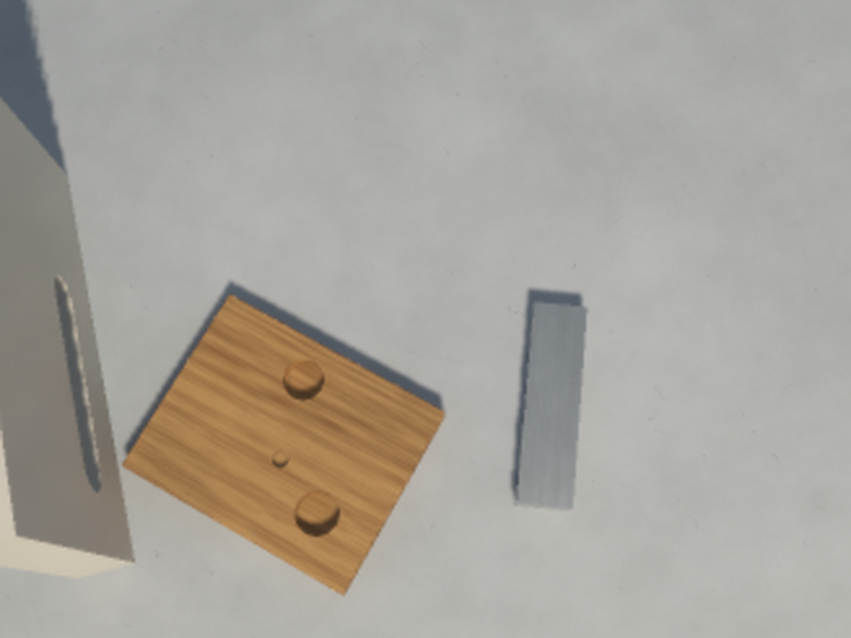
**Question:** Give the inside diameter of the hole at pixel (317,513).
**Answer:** 1.9 cm

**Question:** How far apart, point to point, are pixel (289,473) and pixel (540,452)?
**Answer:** 10.5 cm

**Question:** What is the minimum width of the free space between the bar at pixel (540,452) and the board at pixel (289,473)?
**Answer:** 3.3 cm

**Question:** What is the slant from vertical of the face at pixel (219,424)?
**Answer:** 90°

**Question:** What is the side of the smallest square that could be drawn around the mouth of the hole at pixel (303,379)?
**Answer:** 1.8 cm

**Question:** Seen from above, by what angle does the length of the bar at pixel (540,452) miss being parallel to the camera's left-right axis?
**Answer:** 84°

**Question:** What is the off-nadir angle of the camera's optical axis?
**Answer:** 16°

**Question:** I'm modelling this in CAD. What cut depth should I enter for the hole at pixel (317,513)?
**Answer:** 0.8 cm

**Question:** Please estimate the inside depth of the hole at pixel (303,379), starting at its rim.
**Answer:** 0.8 cm

